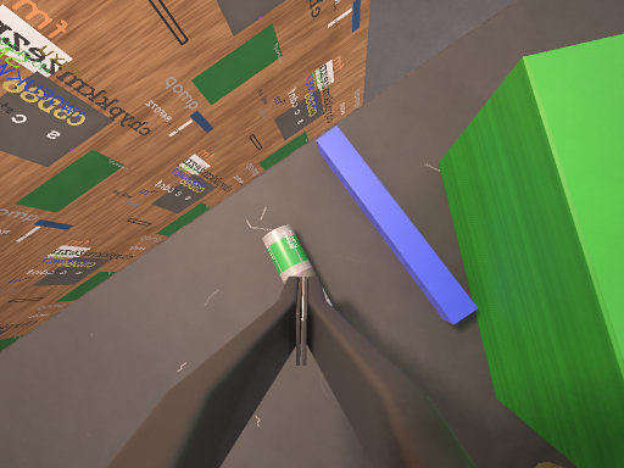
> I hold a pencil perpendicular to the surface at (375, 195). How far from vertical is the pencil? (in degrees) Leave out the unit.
0
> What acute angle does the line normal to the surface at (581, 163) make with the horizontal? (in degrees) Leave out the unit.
90
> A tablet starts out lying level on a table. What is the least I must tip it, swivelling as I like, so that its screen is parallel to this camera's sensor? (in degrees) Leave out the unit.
11
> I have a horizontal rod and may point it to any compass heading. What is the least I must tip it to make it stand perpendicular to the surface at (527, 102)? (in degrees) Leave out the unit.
0
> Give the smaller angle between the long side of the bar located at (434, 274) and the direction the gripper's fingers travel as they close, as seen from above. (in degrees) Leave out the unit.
55
